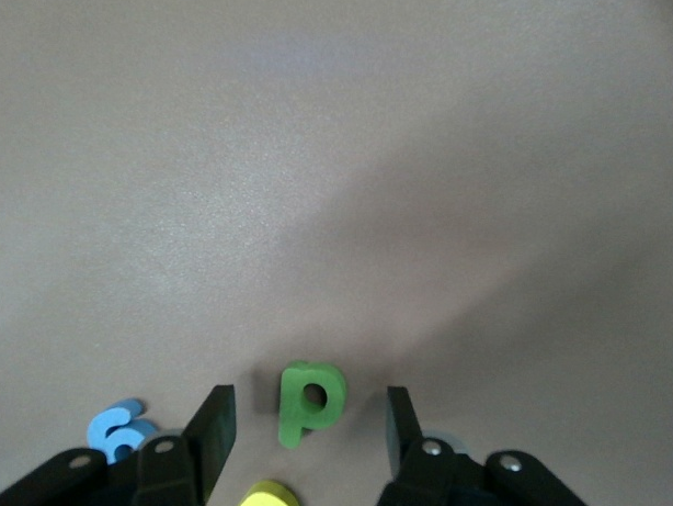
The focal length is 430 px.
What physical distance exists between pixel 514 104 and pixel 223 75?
10.8 centimetres

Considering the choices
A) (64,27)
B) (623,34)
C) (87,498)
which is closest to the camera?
(87,498)

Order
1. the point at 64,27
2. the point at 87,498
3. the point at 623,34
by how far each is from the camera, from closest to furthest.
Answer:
the point at 87,498
the point at 623,34
the point at 64,27

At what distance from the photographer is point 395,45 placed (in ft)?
0.499

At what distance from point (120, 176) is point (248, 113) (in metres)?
0.057

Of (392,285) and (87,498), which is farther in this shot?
(392,285)

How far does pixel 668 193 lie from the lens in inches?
5.79

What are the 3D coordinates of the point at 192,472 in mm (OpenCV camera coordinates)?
(-37, 56, 108)

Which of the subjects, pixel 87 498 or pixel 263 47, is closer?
pixel 87 498

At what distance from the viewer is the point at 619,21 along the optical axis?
0.143 m

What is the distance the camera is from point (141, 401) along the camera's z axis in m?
0.177

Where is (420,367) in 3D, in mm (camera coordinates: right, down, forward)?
(32, 44, 163)

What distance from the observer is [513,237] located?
0.154 metres

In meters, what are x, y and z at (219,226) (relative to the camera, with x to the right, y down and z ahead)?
(-0.045, -0.010, 0.166)

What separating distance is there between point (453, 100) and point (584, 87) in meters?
0.046

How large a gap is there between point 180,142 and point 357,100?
7.0 centimetres

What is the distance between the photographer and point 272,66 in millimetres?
157

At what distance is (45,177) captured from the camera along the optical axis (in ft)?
0.562

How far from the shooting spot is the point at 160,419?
0.579 feet

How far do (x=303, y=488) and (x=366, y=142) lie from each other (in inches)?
5.54

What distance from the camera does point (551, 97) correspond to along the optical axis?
148 millimetres

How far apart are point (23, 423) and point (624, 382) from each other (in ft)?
0.806

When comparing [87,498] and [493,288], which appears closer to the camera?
[87,498]
